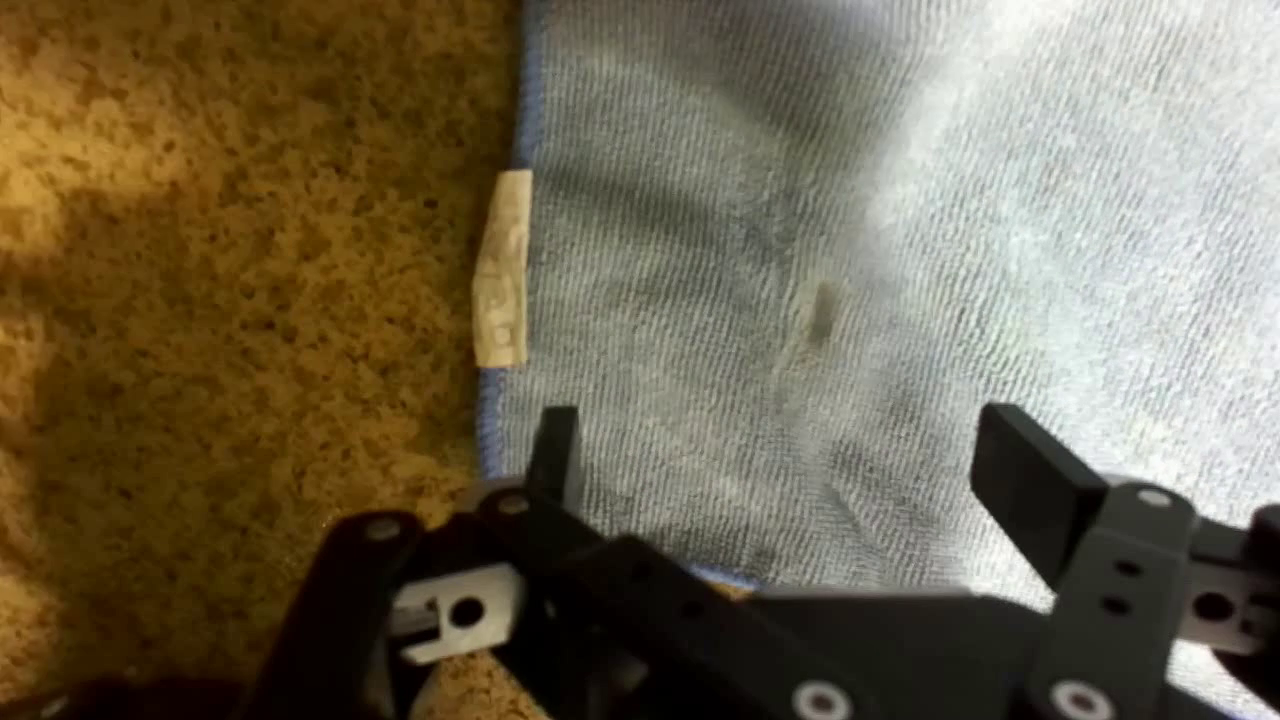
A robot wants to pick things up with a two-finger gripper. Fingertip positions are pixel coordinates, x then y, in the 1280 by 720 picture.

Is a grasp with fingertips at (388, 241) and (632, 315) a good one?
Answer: Yes

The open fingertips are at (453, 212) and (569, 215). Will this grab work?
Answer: Yes

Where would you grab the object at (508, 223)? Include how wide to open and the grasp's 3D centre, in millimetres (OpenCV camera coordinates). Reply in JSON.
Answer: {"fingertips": [[437, 279], [577, 289]], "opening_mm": 35, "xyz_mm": [-34, -19, 181]}

